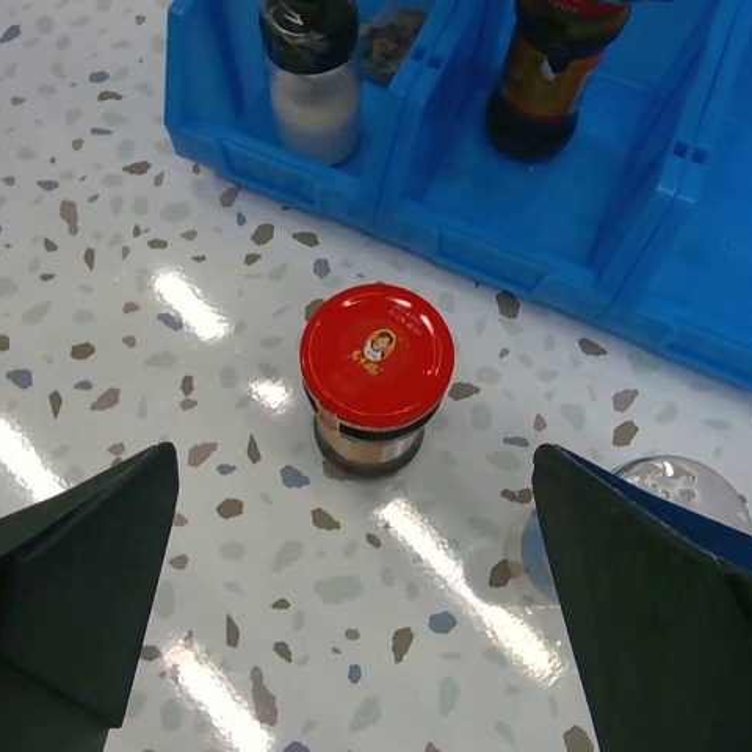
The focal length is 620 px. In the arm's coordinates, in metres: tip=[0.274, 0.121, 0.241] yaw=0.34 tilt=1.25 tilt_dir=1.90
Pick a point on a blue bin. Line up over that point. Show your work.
Blue bin: pixel (735, 290)
Spot straight below the gripper: (352, 559)
Error right in the image ≈ 0.263 m
Error up in the image ≈ 0.177 m
Image right, in the arm's axes = (cos(yaw), sin(yaw)) = (cos(0.34), sin(0.34)) = (0.943, 0.333)
Image up, in the arm's axes = (-sin(yaw), cos(yaw)) = (-0.333, 0.943)
Move = error right × image right + error up × image up = 0.263 × (0.943, 0.333) + 0.177 × (-0.333, 0.943) = (0.189, 0.254) m
Target = tip + move = (0.274, 0.121) + (0.189, 0.254) = (0.463, 0.375) m
Length of the move = √(0.189² + 0.254²) = 0.317 m
Lined up already (within 0.02 m)? 0.317 ≥ 0.02, so no
